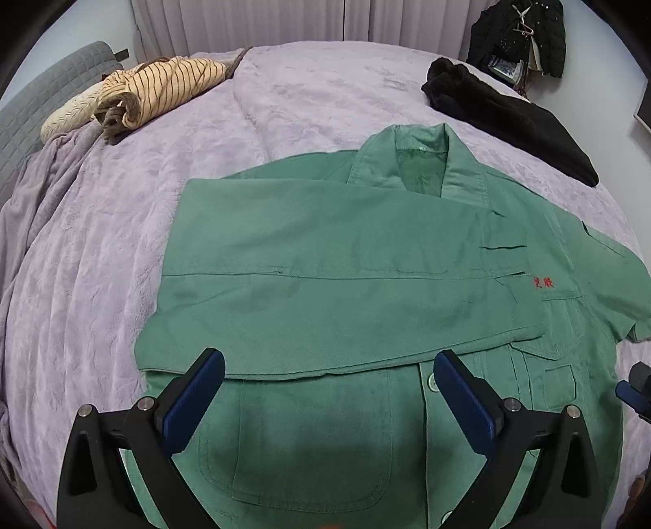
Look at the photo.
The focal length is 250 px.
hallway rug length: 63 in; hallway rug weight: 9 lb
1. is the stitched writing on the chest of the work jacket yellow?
no, it's red
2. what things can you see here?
there's a green work jacket with a sleeve folded across it, a striped cloth item, a folded black garment, a bed with a pale purple cover, a grey headboard, curtains, a dark jacket hanging up and black gripper jaws with blue pads.
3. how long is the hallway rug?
the hallway rug is 63 in long.
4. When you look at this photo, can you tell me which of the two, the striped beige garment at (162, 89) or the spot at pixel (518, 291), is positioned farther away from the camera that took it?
Given the striped beige garment at (162, 89) and the spot at pixel (518, 291), the farther one from the lens is the striped beige garment at (162, 89).
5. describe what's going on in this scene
a green long-sleeved garment is spread on a bed with one sleeve folded across its front, as if it's being folded. robot grippers with blue pads reach in from the bottom and right edges. other clothes lie further back on the bed, with curtains behind it.
